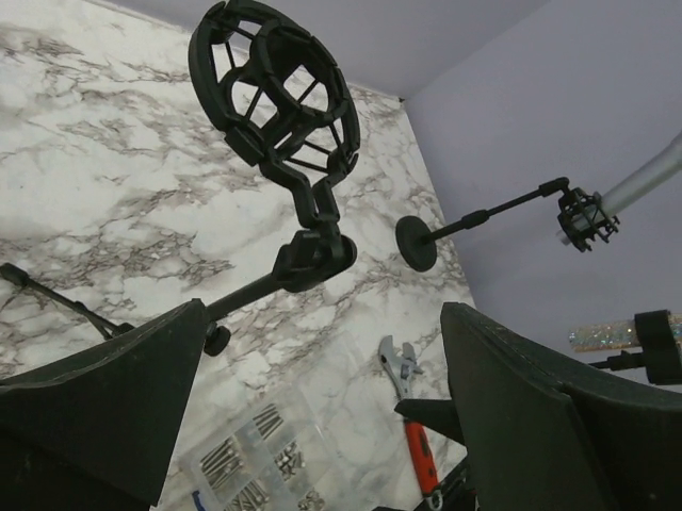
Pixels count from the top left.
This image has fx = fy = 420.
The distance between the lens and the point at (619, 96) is 28.3 in.
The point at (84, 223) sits 15.3 in from the camera.
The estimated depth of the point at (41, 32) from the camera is 16.4 in.
